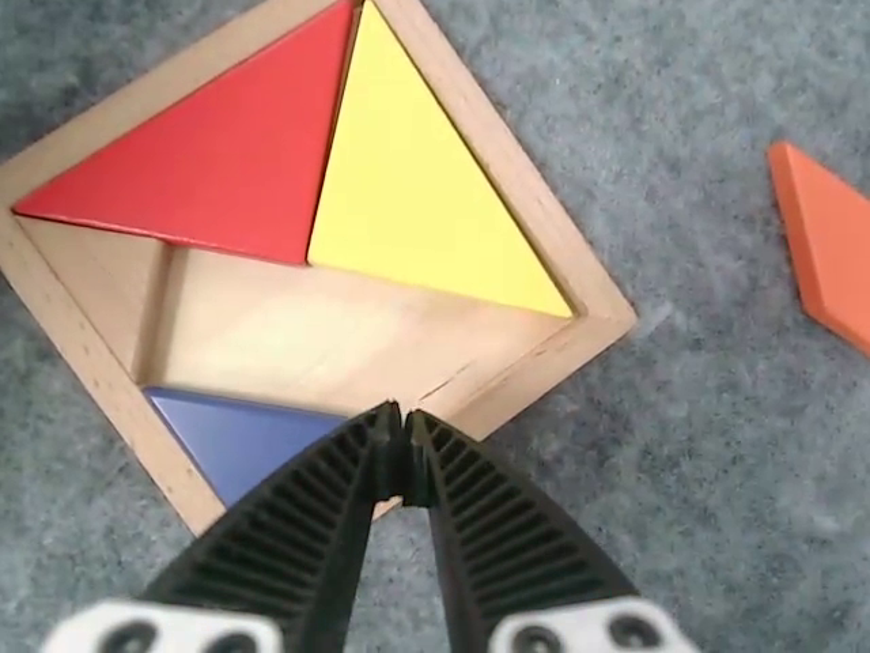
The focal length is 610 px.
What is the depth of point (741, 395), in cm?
17.6
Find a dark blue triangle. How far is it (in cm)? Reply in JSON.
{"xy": [246, 436], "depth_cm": 15.6}
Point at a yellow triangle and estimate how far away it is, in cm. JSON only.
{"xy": [415, 191], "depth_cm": 16.3}
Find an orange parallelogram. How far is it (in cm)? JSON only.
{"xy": [828, 238], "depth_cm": 17.5}
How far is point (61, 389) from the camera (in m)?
0.158
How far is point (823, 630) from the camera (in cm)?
17.4
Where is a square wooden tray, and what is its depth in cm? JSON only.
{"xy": [578, 317], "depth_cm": 17.0}
